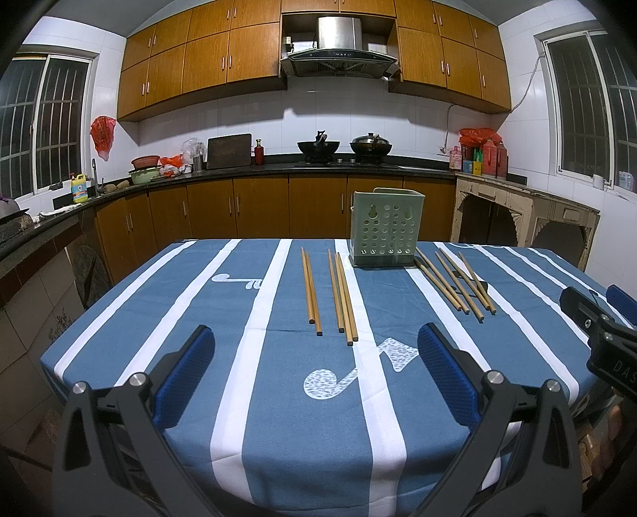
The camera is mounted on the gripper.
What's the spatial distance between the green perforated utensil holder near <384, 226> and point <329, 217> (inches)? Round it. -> 48 inches
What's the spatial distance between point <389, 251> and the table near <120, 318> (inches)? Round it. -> 19 inches
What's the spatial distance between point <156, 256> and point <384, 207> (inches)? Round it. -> 21 inches
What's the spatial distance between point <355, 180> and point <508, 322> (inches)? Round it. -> 55 inches
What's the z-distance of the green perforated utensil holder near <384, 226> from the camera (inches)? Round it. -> 17 inches
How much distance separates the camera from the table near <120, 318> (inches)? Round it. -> 11 inches
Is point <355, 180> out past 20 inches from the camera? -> yes
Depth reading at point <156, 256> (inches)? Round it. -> 20 inches
